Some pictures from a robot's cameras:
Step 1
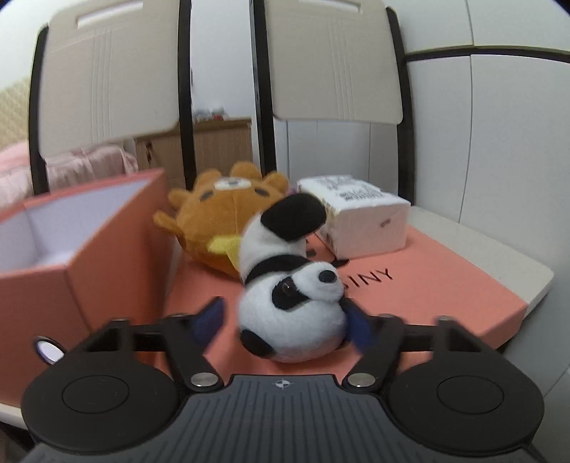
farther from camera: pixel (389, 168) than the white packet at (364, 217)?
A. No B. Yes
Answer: B
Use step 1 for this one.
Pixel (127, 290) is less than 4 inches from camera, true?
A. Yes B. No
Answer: B
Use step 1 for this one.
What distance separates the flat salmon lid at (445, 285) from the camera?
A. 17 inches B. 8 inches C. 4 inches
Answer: B
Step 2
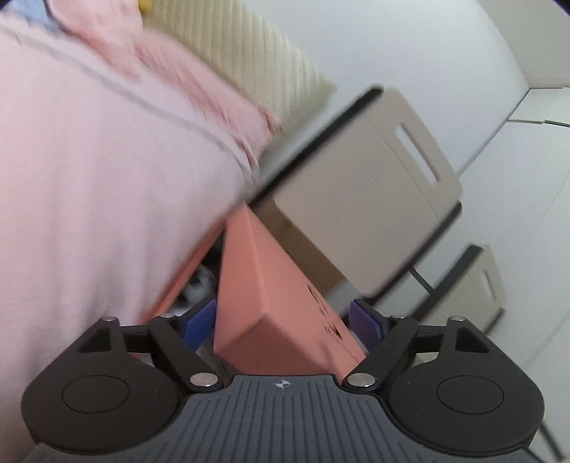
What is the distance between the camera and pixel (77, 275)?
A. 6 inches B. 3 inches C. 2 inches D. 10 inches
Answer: B
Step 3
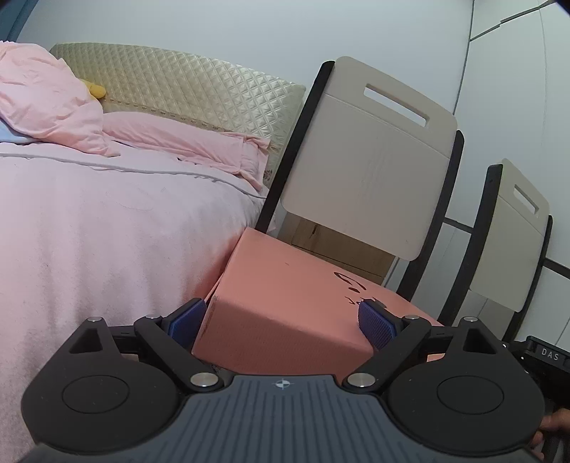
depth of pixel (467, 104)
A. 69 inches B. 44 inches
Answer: B
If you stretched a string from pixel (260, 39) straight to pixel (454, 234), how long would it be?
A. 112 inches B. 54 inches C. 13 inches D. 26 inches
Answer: B
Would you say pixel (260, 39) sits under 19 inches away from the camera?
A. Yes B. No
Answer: B
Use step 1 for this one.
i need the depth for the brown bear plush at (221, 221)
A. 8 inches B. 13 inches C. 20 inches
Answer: A
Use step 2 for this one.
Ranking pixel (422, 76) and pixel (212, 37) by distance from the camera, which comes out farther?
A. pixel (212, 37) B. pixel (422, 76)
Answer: B
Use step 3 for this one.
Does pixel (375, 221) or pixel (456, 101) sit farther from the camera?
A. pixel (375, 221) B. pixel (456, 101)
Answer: B
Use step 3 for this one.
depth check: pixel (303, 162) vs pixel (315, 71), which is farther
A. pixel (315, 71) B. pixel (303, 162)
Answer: A
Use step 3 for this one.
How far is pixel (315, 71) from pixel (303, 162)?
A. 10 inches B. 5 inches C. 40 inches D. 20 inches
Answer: C
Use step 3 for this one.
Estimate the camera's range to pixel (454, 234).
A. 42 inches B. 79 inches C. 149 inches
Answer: A
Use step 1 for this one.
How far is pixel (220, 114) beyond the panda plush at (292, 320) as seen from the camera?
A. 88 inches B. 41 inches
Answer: B
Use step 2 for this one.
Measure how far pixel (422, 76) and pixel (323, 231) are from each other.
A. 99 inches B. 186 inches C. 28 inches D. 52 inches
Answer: D
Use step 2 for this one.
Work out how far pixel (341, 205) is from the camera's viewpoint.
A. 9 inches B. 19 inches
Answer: B
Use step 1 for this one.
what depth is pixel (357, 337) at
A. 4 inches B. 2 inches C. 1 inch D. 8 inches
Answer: A
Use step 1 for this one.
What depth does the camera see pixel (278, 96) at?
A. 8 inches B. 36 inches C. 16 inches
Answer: C
